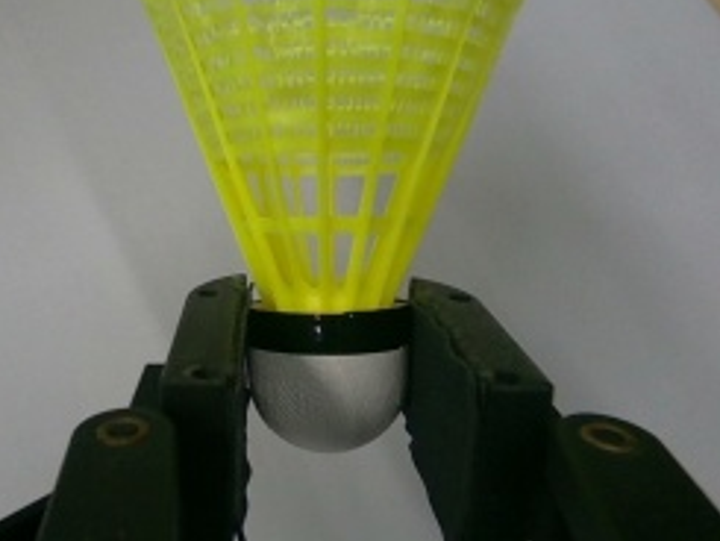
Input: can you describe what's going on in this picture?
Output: a dark gripper is holding a yellow plastic shuttlecock by its base, with the rounded white tip pointing down. the netted skirt flares out toward the top of the picture. behind it is a plain grey surface.
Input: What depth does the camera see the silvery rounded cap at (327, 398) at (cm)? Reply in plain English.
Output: Depth: 9.2 centimetres.
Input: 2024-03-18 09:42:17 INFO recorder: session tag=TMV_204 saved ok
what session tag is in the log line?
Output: the session tag is TMV_204.
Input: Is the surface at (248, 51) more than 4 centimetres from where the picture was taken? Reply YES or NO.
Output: YES
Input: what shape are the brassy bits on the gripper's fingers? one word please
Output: round
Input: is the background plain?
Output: yes, it's just a plain greyish surface.
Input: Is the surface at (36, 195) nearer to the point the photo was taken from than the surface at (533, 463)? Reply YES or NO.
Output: NO
